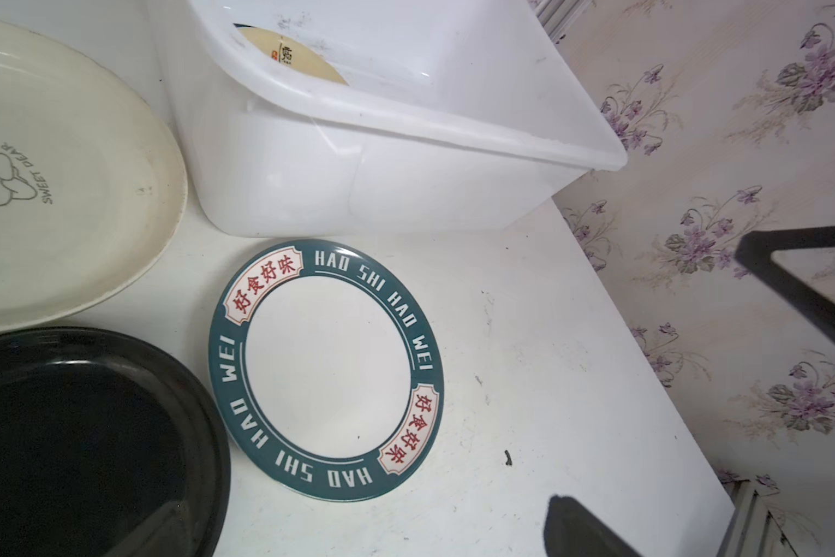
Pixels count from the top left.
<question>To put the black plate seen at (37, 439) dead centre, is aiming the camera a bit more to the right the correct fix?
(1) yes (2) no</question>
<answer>(2)</answer>
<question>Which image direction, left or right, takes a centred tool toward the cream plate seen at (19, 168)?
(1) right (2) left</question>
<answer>(2)</answer>
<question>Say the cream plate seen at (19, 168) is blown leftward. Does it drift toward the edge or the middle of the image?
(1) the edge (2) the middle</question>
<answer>(1)</answer>
